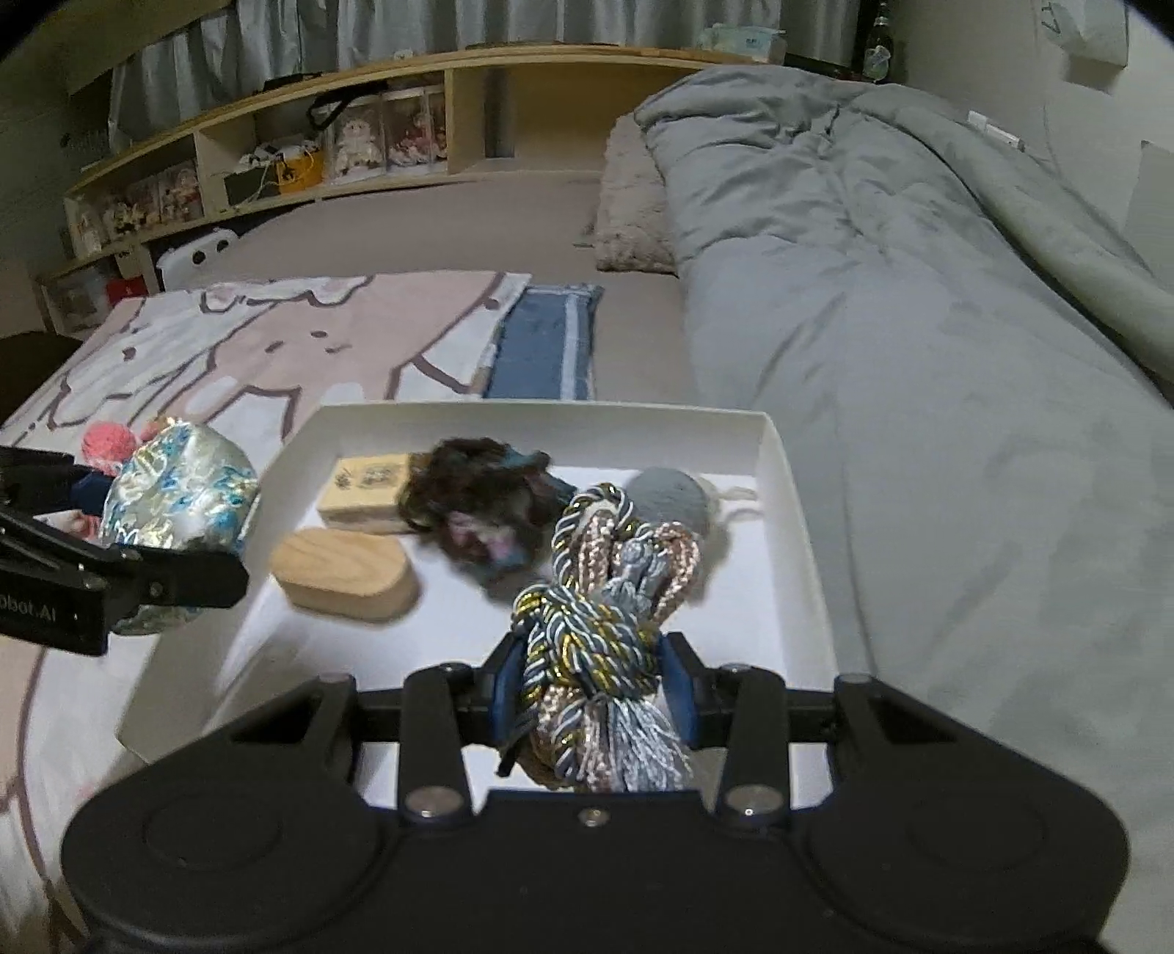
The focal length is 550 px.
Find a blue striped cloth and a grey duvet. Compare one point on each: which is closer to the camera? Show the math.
Blue striped cloth: pixel (544, 343), depth ≈ 49.5 cm
Grey duvet: pixel (939, 326), depth ≈ 27.6 cm
Compare the depths: 27.6 < 49.5
Answer: grey duvet
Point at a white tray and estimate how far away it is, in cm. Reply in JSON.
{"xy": [760, 610], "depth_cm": 28.5}
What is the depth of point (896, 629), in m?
0.197
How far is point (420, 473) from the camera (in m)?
0.288
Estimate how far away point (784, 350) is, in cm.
36.2
